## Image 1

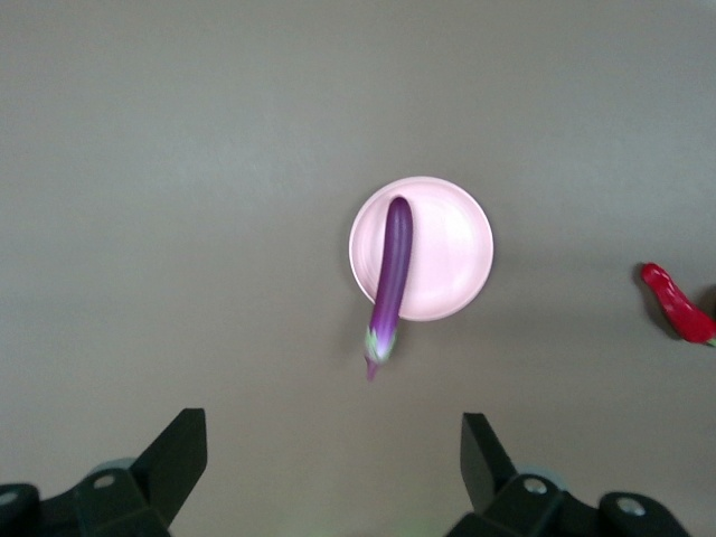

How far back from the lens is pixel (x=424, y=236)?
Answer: 61.6 cm
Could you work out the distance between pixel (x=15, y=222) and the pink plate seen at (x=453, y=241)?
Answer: 65.8 cm
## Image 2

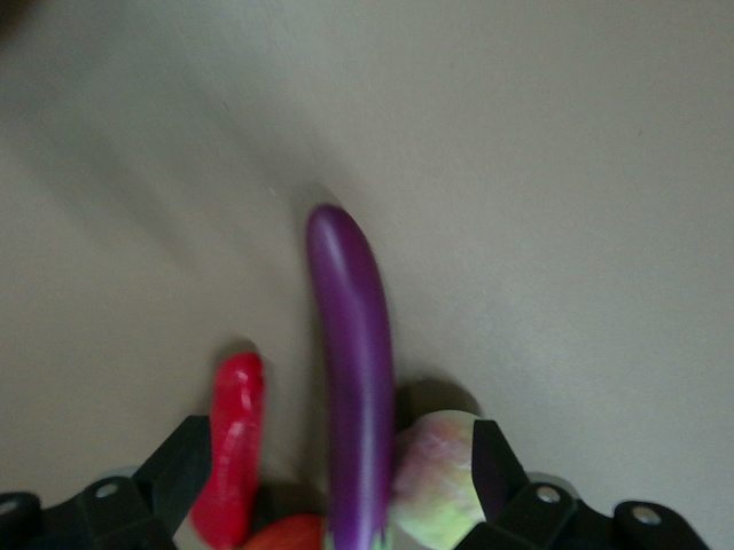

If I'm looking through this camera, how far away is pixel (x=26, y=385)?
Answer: 27.5 cm
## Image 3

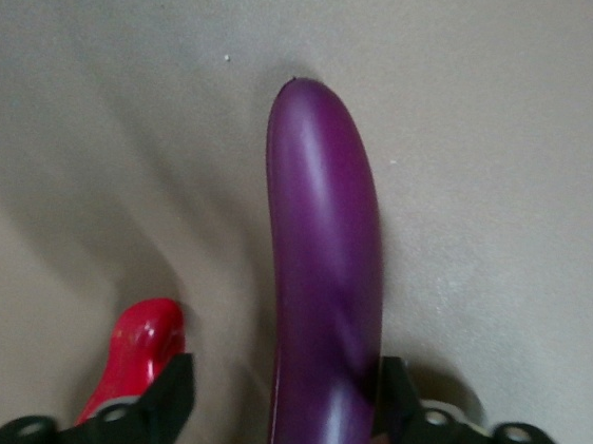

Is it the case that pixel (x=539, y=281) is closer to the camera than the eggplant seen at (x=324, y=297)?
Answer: nope
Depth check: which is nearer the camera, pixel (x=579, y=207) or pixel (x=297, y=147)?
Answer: pixel (x=297, y=147)
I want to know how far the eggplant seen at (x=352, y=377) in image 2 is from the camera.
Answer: 22.9 cm
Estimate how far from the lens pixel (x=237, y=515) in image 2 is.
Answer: 26.7 cm
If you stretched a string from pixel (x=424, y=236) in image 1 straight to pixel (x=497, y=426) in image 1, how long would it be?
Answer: 31.3 cm
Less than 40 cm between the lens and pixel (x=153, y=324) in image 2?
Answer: yep
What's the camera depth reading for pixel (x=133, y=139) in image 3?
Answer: 15.9 cm
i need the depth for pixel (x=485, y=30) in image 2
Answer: 23.5 cm
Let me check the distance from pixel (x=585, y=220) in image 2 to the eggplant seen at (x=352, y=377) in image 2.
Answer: 16.4 cm
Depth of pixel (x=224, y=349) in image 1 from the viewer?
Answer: 66.6 cm
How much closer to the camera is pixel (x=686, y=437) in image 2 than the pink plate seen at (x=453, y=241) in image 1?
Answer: 31.5 cm
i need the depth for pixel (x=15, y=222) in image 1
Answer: 65.3 cm
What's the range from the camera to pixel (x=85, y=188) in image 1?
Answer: 63.9 cm
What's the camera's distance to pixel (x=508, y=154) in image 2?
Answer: 25.1 cm
